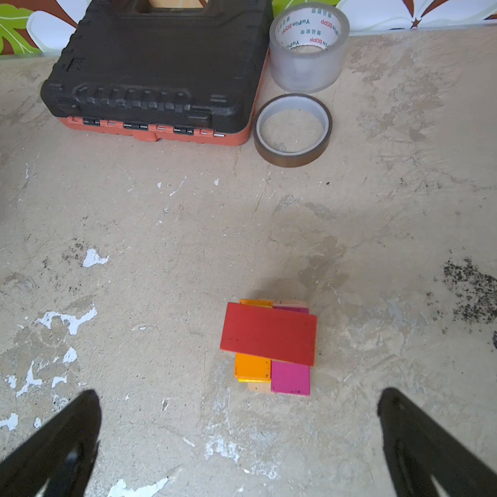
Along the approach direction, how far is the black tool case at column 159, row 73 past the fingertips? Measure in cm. 31.6 centimetres
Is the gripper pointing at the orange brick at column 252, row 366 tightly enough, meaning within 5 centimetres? No
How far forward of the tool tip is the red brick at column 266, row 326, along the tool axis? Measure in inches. 3.2 inches
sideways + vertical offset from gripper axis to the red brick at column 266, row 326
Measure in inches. 0.8 inches to the right, 1.6 inches down
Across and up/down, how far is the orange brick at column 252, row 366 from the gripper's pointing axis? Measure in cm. 1.4 centimetres to the right, 8.9 centimetres down
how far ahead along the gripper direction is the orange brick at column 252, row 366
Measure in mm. 94 millimetres
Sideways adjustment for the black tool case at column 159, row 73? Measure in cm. 8.7 centimetres to the left
